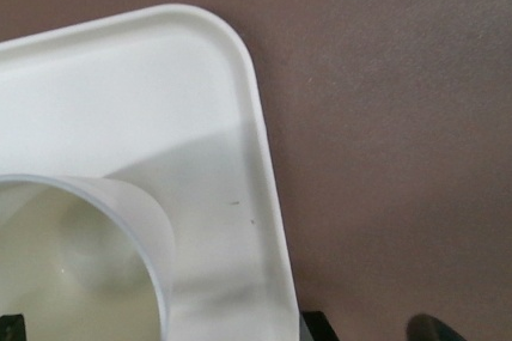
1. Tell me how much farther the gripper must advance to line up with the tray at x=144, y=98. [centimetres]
4.4 cm
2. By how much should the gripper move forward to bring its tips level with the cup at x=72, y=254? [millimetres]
39 mm
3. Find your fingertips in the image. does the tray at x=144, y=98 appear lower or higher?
Higher
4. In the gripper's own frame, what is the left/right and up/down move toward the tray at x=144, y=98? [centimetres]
Left by 1.0 cm, then up by 7.8 cm
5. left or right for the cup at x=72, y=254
Left
